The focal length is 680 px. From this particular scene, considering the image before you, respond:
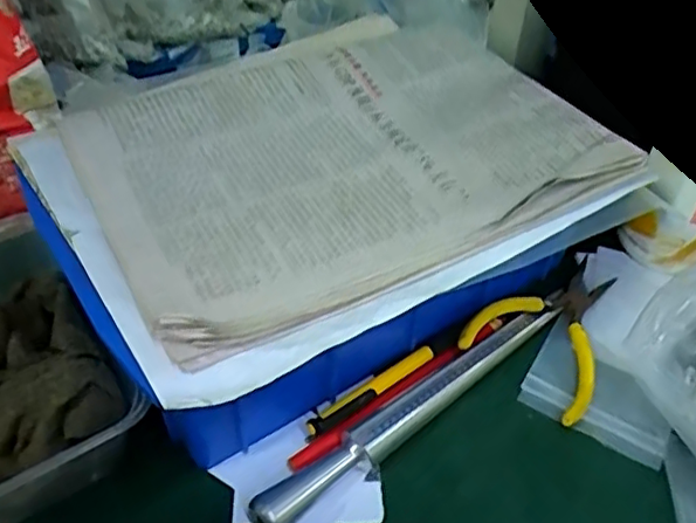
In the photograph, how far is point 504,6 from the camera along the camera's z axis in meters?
0.432

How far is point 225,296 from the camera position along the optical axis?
1.007 ft

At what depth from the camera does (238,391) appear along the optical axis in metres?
0.279

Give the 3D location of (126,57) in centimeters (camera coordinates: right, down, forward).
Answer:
(-53.0, -48.8, 163.9)

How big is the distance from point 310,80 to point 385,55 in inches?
2.13

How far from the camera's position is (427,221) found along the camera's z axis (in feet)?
1.131

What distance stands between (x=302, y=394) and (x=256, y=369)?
92 mm

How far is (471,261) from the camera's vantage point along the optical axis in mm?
331

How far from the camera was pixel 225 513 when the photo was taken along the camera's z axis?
34.1cm

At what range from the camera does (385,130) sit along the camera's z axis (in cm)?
39.8

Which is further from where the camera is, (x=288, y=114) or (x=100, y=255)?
(x=288, y=114)

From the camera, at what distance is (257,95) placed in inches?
16.19

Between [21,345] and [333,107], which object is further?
[333,107]

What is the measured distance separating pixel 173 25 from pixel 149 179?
1.336m

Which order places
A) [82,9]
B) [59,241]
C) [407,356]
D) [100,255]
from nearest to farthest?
[59,241] → [100,255] → [407,356] → [82,9]

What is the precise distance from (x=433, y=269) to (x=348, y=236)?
4.5 cm

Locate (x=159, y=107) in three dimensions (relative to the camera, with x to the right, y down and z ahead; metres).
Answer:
(-0.109, -0.089, 0.395)

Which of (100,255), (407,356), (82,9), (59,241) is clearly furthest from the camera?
(82,9)

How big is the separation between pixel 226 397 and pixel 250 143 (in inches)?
6.21

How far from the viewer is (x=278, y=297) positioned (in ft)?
1.012

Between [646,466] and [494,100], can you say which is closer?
[646,466]

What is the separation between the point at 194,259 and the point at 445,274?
11.8 cm

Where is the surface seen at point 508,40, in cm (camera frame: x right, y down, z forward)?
(10.4, -14.3, 44.4)
